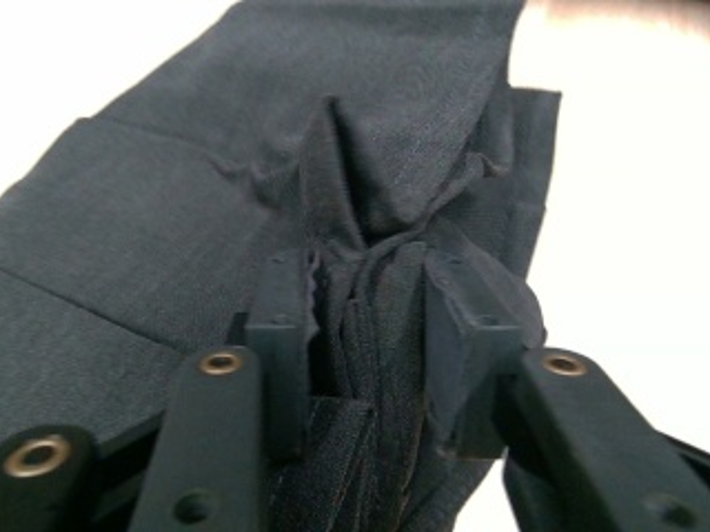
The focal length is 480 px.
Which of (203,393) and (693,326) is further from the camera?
(693,326)

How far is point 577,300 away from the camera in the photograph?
0.171m

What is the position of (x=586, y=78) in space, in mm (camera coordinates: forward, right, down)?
(224, 104, -85)

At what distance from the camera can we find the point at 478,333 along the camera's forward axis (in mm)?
76

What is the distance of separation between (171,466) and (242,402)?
13 mm

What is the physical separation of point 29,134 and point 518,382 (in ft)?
0.683

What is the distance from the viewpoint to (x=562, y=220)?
0.612ft

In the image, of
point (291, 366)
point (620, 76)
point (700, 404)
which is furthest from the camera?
point (620, 76)

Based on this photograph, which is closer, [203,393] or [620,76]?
[203,393]

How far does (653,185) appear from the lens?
19.7 cm

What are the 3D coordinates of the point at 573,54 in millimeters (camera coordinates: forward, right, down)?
(231, 101, -99)

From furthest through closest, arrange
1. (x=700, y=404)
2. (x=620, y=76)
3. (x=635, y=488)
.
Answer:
(x=620, y=76), (x=700, y=404), (x=635, y=488)

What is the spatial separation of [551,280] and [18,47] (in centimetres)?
25.0

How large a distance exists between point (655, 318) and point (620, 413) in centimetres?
12.8

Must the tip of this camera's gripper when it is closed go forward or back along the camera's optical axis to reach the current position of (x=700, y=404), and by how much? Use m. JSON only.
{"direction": "forward", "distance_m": 0.043}

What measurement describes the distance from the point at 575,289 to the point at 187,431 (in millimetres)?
152

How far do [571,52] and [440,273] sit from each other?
7.46 inches

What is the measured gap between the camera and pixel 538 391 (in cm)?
6.7

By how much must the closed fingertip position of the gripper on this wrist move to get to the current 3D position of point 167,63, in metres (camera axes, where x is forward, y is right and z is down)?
(0.094, -0.085, -0.098)

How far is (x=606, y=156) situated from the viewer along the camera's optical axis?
20.3 centimetres

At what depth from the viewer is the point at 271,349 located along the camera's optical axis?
0.253ft

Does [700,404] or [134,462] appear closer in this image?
[134,462]

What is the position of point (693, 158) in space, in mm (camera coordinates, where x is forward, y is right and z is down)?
(205, 137, -44)

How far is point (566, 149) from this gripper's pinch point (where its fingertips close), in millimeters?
135

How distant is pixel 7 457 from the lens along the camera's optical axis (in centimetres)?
5.5

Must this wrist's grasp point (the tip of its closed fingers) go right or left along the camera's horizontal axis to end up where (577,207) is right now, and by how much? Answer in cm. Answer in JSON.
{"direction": "right", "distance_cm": 8.3}

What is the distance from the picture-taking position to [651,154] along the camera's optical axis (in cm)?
20.5
